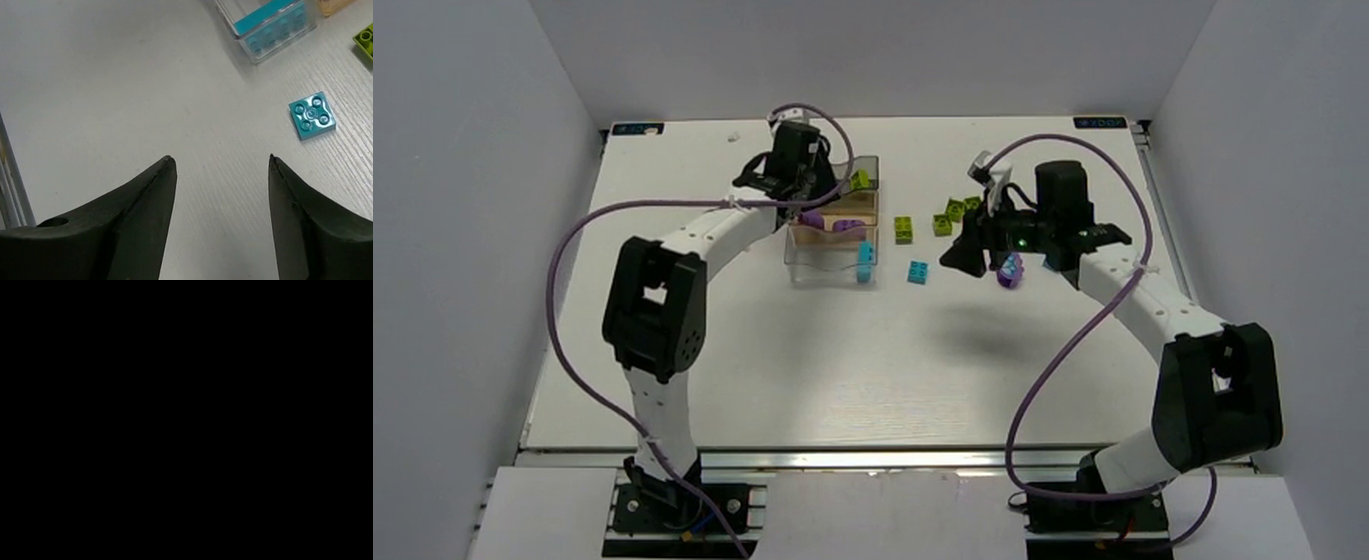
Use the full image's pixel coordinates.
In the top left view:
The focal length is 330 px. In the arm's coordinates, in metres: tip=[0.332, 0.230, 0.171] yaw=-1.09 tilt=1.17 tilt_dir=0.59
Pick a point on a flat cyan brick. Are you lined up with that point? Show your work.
Flat cyan brick: at (313, 116)
Where the gripper would land if it went straight down: (271, 190)
Gap right in the image ≈ 0.040 m
Gap up in the image ≈ 0.060 m
Image right, in the arm's axes = (cos(yaw), sin(yaw)) = (cos(-1.09), sin(-1.09)) = (0.462, -0.887)
Image up, in the arm's axes = (-sin(yaw), cos(yaw)) = (0.887, 0.462)
Move = gap right × image right + gap up × image up = 0.040 × (0.462, -0.887) + 0.060 × (0.887, 0.462) = (0.072, -0.008) m
Target = tip + move = (0.332, 0.230) + (0.072, -0.008) = (0.404, 0.222) m
Distance to move = √(0.072² + (-0.008)²) = 0.072 m
Lined up (within 0.02 m)? 0.072 ≥ 0.02, so no
